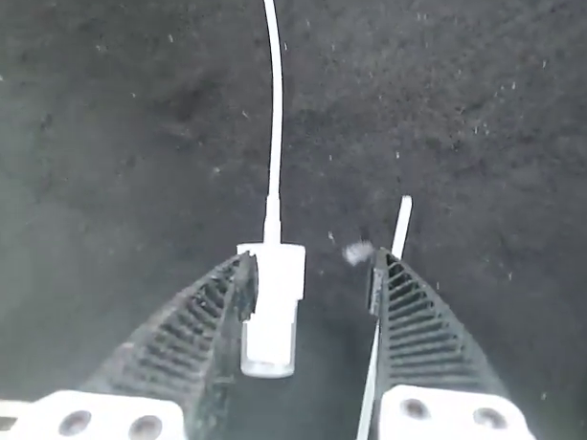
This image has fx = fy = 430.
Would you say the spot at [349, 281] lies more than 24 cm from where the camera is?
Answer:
No.
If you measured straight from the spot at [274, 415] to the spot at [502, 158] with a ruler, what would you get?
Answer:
12.3 cm.
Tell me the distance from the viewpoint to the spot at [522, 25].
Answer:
16.0 cm.
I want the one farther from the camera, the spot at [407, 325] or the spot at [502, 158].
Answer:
The spot at [502, 158].
